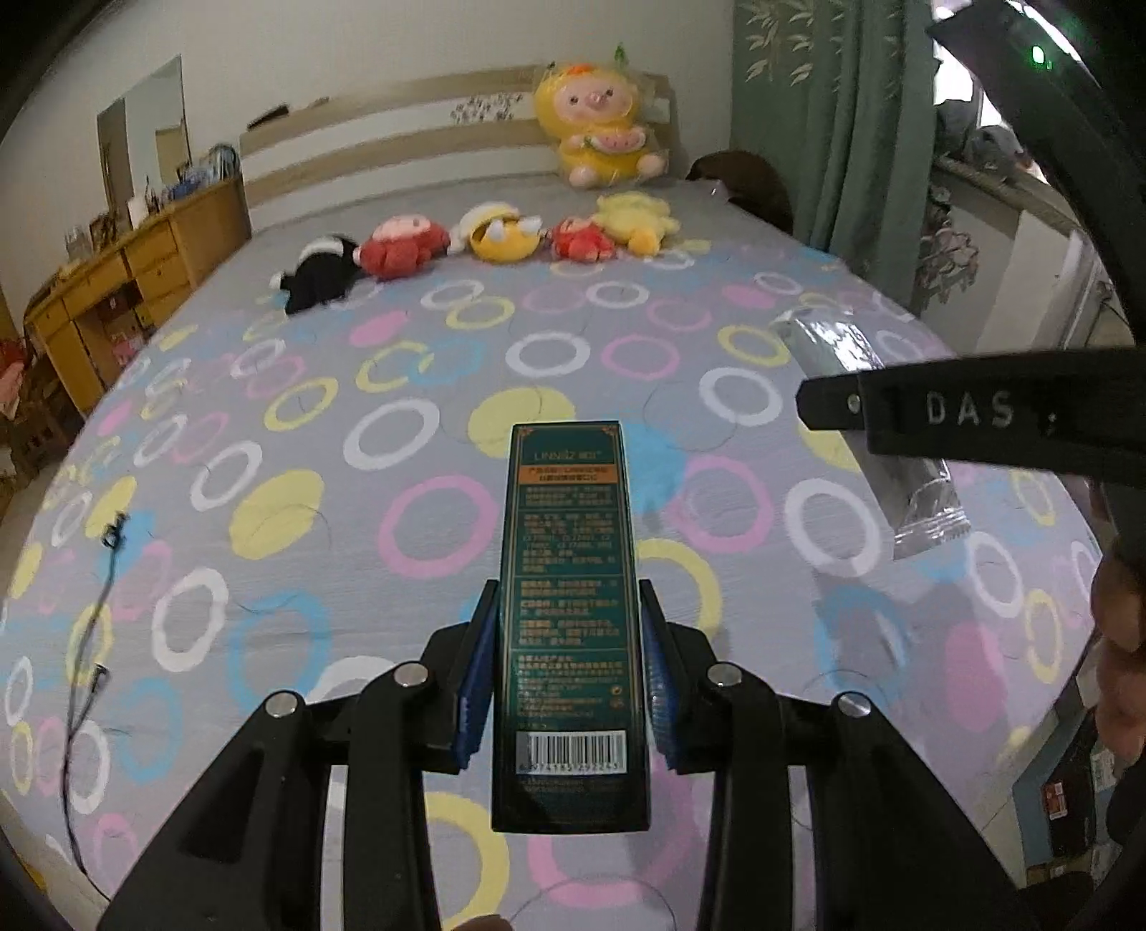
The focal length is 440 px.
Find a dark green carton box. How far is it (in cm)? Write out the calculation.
Pixel: (569, 573)
Endpoints: (497, 627), (639, 627)
Span in pixels = 639 - 497 = 142 px
True span ~ 3.4 cm
Distance from the camera = focal length * true span / span in pixels = 440 * 3.4 / 142 = 10.5 cm
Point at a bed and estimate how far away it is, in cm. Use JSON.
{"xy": [286, 501], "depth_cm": 36.3}
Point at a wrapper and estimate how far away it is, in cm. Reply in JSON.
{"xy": [846, 351], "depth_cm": 13.2}
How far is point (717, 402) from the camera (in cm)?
45.7
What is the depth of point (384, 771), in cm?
5.1
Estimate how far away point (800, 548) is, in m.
0.329
